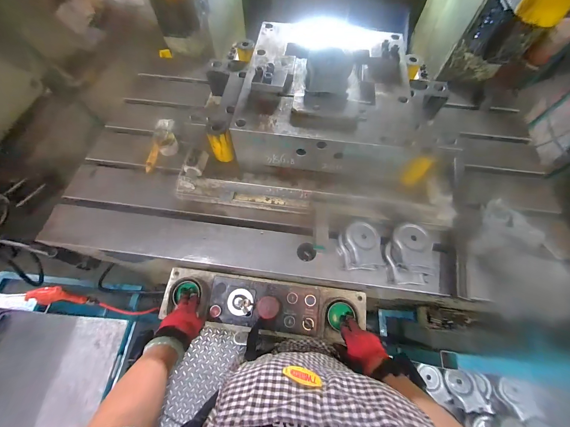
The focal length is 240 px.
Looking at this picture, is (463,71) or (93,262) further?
(463,71)

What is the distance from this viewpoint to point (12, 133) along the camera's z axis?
1.660 m

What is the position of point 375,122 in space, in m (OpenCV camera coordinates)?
(0.189, -0.191, 0.507)

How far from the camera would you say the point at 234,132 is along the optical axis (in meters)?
0.504

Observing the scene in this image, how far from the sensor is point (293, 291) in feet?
2.224

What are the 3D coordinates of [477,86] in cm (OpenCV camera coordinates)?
(77.0, -50.8, 96.4)

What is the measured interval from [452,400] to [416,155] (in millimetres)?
868

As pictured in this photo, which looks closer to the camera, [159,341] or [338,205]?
[159,341]

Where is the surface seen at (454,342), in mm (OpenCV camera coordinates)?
(939, 719, 1340)

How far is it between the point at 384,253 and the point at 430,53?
1054 millimetres

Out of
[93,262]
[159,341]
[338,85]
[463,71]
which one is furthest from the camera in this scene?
[463,71]

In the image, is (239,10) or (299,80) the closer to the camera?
(299,80)

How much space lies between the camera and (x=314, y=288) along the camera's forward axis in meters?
0.689

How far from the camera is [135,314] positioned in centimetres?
87.6

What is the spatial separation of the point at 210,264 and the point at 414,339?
5.186 feet

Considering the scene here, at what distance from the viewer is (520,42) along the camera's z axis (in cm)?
42.4

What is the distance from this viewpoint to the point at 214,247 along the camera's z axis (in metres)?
0.672

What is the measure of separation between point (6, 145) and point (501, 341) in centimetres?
311.2

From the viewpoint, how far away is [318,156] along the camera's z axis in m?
0.533

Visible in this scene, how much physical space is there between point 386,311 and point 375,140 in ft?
2.536

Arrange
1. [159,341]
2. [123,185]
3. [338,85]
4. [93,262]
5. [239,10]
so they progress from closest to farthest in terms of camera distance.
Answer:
[159,341] → [338,85] → [93,262] → [123,185] → [239,10]

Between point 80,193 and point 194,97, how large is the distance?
663mm

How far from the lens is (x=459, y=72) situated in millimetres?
970
